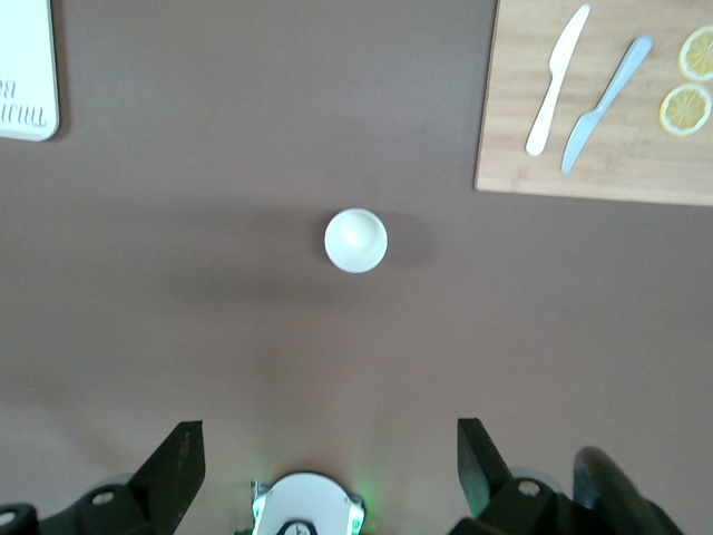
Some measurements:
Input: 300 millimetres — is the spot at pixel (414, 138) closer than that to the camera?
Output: nope
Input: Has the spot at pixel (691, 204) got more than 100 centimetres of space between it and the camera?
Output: nope
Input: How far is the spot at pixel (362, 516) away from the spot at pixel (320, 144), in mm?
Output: around 599 millimetres
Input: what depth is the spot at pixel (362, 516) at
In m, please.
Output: around 0.715 metres
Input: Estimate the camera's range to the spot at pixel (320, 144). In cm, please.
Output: around 57.5 centimetres
